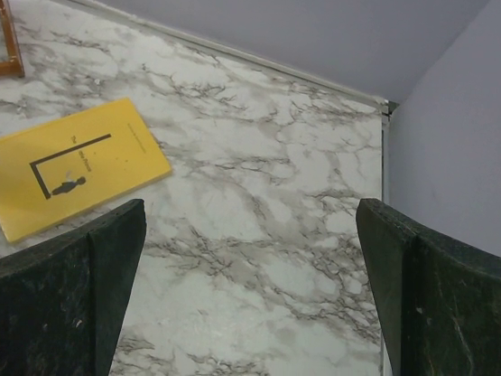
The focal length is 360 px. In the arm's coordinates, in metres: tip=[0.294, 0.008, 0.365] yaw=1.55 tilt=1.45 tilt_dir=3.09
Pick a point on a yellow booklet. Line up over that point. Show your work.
Yellow booklet: pixel (46, 173)
Going straight down, the gripper lands at: (187, 325)
Offset right in the image ≈ -0.206 m
Offset up in the image ≈ 0.177 m
Image right, in the arm's axes = (cos(yaw), sin(yaw)) = (cos(1.55), sin(1.55)) = (0.021, 1.000)
Image up, in the arm's axes = (-sin(yaw), cos(yaw)) = (-1.000, 0.021)
Move = offset right × image right + offset up × image up = -0.206 × (0.021, 1.000) + 0.177 × (-1.000, 0.021) = (-0.181, -0.202) m
Goal = tip + move = (0.294, 0.008) + (-0.181, -0.202) = (0.113, -0.194) m
Distance to move = √((-0.181)² + (-0.202)²) = 0.271 m
Already lined up (within 0.02 m)? 0.271 ≥ 0.02, so no
